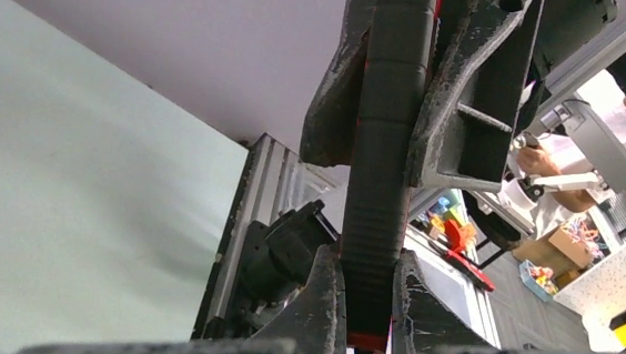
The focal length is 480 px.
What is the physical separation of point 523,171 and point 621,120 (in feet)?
1.657

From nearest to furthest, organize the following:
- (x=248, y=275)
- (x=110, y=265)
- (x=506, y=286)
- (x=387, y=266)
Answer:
(x=387, y=266), (x=110, y=265), (x=248, y=275), (x=506, y=286)

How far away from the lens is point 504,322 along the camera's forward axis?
8.964 feet

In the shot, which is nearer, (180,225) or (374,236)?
(374,236)

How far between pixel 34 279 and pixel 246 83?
0.439 metres

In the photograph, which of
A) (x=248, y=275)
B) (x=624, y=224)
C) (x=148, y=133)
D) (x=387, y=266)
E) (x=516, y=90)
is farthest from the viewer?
(x=624, y=224)

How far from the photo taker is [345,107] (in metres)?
0.145

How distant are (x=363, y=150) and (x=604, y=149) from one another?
1025mm

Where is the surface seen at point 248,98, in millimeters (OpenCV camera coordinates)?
(-104, -130, 820)

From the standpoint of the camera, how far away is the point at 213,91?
817 millimetres

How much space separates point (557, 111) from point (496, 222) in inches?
25.66

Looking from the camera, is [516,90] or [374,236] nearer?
[374,236]

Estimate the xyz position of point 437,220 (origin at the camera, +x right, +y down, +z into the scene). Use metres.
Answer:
(0.293, 0.101, 1.085)

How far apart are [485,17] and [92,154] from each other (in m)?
0.552

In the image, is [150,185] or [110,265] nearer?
[110,265]

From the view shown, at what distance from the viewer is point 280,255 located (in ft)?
1.747

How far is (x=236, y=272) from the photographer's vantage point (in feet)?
1.979

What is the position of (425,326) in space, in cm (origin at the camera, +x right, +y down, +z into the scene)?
(2.0, 2.7, 8.2)

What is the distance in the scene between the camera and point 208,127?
2.563ft

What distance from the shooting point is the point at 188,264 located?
1.919 feet

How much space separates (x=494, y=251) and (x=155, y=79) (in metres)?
1.589

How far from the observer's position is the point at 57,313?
460 millimetres

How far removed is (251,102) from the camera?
0.823 m
